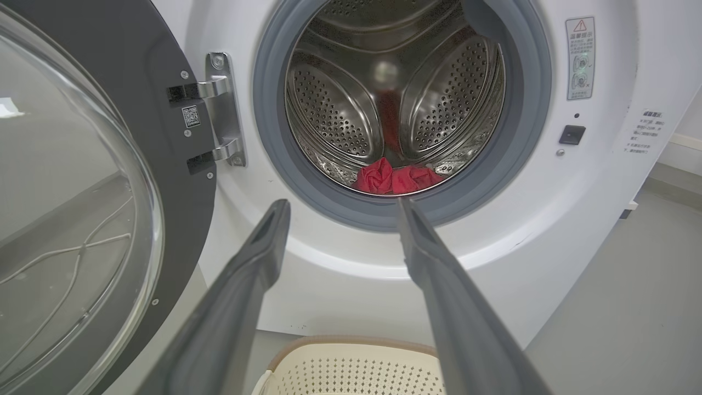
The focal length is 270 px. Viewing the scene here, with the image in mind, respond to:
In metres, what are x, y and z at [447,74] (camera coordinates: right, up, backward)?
(0.240, 0.279, -0.652)

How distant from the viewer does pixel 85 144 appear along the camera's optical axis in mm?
202

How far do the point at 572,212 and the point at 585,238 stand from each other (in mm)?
55

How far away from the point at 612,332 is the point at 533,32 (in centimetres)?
74.2

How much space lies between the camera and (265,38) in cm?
29.4

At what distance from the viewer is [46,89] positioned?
7.20 inches

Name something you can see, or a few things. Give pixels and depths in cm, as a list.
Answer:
- clothes (397, 176): 51.6 cm

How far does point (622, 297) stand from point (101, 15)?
1.128 metres

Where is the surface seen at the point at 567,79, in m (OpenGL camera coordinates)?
(0.233, 0.118, -0.279)

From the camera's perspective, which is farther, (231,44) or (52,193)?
(231,44)

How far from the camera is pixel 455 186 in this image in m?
0.406

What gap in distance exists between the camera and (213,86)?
301 mm

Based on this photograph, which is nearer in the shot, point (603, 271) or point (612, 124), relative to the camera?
point (612, 124)

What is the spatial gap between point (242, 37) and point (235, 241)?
0.290m

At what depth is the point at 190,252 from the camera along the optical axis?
32.4 cm

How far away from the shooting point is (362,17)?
0.590 meters

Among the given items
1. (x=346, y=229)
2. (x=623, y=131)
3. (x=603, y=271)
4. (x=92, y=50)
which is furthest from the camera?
(x=603, y=271)

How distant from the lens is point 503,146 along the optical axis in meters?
0.338
